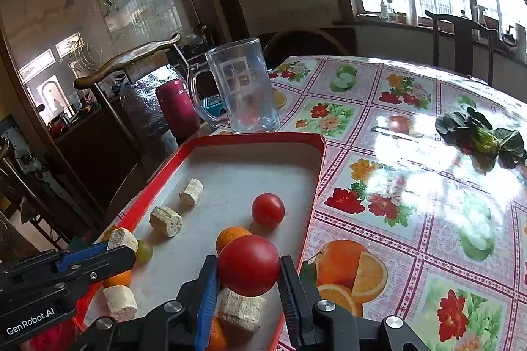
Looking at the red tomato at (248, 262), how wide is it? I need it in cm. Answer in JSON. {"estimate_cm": 3.0}
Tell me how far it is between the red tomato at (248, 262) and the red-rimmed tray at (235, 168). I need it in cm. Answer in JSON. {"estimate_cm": 21.7}
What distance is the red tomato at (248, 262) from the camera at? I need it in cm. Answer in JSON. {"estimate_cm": 10.4}
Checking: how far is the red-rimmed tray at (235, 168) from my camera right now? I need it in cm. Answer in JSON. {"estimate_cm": 30.8}
